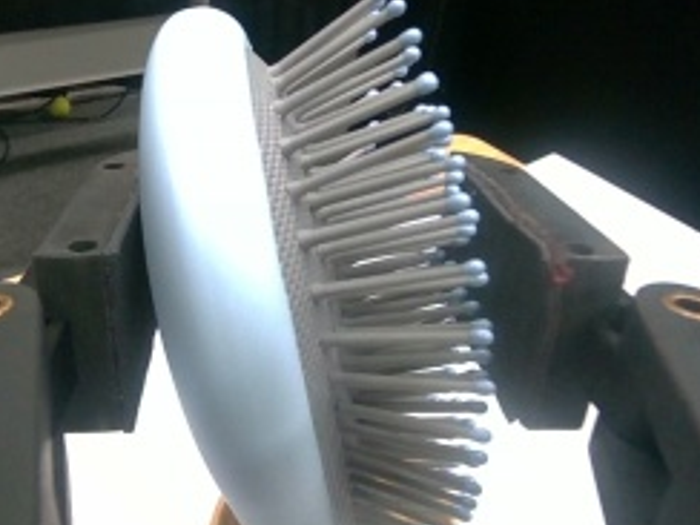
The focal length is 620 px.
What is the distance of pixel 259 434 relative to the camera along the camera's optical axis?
82 mm

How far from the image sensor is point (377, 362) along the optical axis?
0.320ft

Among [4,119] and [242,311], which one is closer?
[242,311]

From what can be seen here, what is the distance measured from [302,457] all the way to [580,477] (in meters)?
0.263

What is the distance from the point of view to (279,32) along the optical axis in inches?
88.35

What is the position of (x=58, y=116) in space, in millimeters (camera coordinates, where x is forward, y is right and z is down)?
(1847, -916, -461)

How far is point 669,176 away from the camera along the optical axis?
4.006 ft

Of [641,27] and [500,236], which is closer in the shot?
[500,236]

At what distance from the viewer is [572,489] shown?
0.999 ft

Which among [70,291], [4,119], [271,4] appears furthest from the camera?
[271,4]

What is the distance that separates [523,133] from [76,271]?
4.824 ft

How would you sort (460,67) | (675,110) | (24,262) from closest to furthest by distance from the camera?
(675,110) < (24,262) < (460,67)

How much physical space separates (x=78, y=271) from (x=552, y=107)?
1416 mm

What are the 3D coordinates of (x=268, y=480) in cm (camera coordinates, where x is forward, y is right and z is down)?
(8.5, -1.1, 3.0)

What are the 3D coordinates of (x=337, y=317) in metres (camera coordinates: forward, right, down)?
(0.099, -0.002, 0.008)

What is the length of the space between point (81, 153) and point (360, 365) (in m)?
1.835

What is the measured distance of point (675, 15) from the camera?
113.8cm

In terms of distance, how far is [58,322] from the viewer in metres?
0.077

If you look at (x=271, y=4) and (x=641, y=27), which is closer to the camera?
(x=641, y=27)

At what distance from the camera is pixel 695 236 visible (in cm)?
49.0

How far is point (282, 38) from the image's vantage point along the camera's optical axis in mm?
2269

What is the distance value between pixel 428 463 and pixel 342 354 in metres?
0.022

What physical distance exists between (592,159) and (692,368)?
1.361 m
